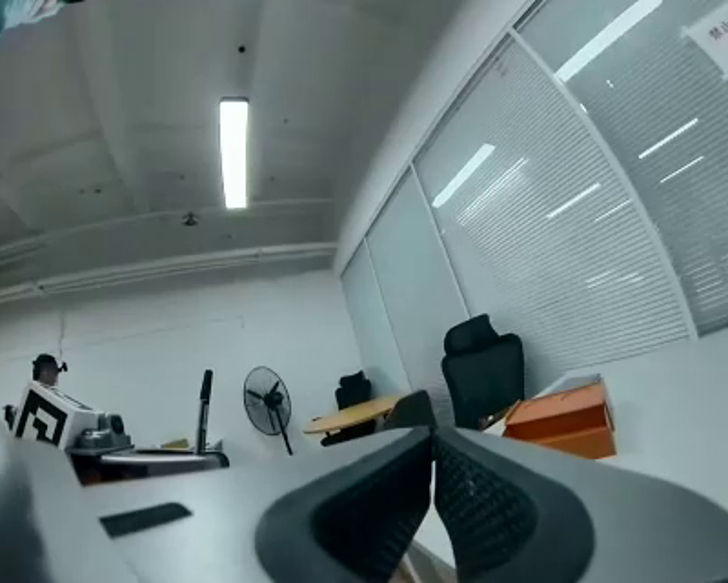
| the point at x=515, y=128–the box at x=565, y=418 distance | 1.28 m. |
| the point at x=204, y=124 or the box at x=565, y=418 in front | The box at x=565, y=418. |
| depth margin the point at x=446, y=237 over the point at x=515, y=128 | 0.61 m. |
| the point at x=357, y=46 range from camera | 2.06 m. |
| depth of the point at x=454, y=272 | 1.67 m. |
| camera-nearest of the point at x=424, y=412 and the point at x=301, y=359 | The point at x=424, y=412. |
